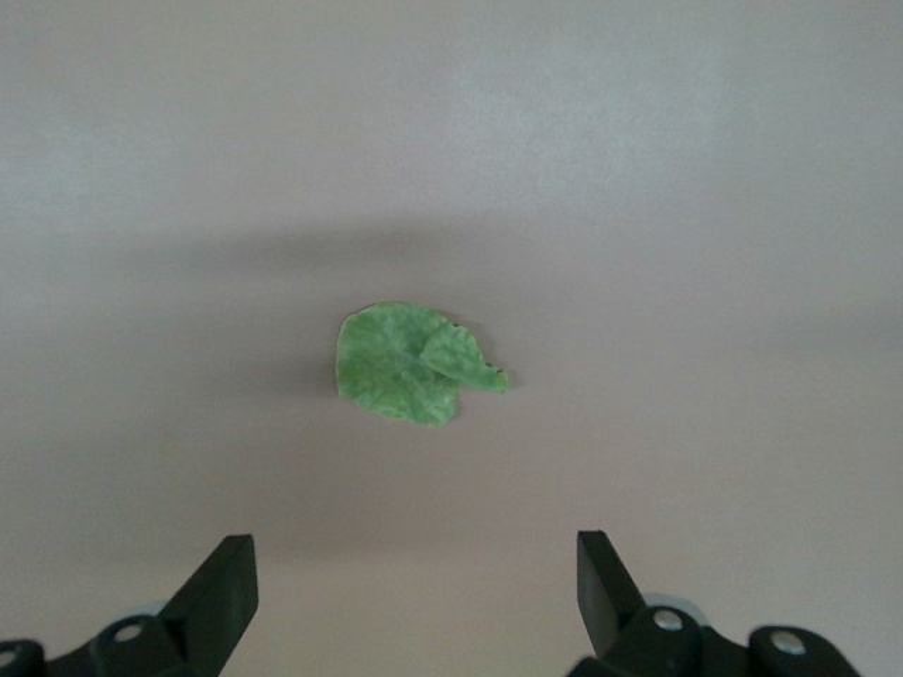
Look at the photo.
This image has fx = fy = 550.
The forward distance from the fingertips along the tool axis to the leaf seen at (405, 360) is 291mm.
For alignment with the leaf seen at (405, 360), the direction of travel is left.
